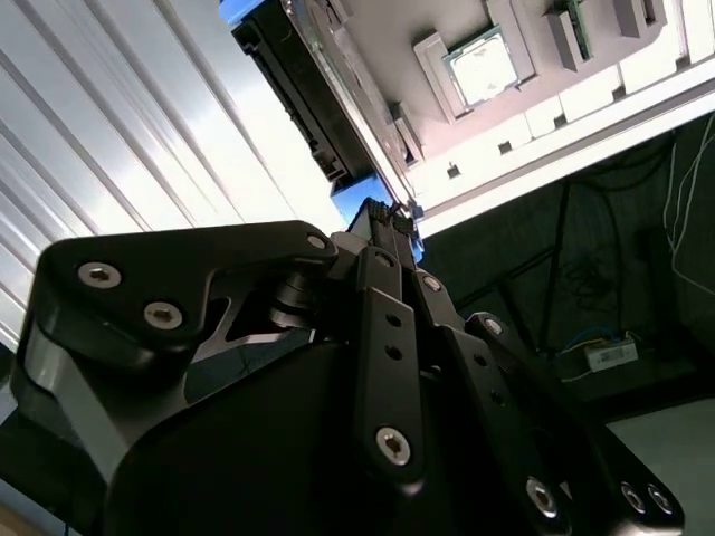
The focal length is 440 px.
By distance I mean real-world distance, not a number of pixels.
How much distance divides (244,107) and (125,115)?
86 mm

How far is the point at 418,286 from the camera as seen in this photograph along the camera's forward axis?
0.407 feet

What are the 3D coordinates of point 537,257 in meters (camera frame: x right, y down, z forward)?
(0.522, -0.024, 1.263)

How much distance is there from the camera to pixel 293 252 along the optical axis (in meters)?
0.10

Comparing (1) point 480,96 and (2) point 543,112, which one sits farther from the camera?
(2) point 543,112

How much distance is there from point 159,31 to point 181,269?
0.888 feet

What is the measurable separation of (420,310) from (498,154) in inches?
9.39

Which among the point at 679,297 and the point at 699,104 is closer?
the point at 699,104

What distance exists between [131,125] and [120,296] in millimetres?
295

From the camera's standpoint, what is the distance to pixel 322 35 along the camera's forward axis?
0.16m

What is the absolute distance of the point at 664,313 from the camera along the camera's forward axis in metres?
1.36

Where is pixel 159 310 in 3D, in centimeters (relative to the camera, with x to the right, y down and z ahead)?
(-3.2, 0.7, 7.2)

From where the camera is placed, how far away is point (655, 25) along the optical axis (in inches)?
9.67

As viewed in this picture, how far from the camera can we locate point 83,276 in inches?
2.75

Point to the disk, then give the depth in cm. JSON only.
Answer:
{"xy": [314, 101], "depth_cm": 15.6}

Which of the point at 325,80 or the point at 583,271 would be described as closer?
the point at 325,80

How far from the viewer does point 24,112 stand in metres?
0.31

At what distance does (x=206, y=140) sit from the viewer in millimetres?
320
